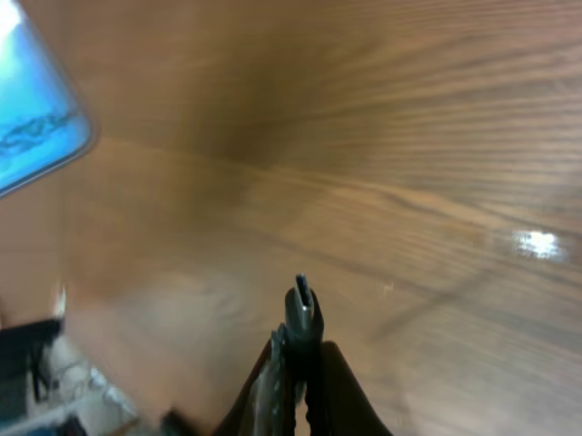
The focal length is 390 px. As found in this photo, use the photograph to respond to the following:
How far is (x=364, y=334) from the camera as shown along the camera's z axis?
34.4 cm

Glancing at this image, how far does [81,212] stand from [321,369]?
752mm

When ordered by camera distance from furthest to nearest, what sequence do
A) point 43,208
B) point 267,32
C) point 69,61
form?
point 43,208, point 69,61, point 267,32

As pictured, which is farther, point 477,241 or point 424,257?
point 424,257

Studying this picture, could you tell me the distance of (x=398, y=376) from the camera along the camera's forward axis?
1.065 feet

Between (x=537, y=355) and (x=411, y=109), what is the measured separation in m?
0.198

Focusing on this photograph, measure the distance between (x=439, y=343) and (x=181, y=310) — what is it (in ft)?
1.152

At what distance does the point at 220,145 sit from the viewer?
0.457 meters

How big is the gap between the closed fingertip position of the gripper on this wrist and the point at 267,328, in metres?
0.343

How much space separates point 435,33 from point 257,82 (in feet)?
0.624

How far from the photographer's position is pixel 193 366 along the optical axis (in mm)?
524

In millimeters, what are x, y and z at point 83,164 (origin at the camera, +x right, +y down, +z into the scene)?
(-362, -95, 707)

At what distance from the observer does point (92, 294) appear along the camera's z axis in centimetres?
71.6

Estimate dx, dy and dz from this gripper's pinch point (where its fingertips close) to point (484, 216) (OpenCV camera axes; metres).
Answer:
(0.132, -0.036, 0.176)

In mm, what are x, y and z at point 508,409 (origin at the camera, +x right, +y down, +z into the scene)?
(154, 136, 268)

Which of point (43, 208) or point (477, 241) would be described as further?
point (43, 208)

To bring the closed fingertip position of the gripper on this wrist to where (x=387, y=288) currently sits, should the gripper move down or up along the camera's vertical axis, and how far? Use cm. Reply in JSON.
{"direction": "down", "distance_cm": 2.5}

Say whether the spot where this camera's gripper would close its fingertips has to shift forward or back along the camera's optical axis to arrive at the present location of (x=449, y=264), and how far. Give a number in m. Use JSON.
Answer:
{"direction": "forward", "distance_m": 0.196}

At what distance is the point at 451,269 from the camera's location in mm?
289

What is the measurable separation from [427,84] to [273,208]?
0.192 metres

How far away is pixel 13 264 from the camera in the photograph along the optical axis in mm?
766

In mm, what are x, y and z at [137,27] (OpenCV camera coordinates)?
(-215, -268, 562)

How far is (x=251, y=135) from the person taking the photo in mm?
422

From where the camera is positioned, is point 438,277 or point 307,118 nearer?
point 438,277

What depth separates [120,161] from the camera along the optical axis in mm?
617

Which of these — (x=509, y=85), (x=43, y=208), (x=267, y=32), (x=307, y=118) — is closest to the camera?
(x=509, y=85)

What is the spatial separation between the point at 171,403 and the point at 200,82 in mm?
440
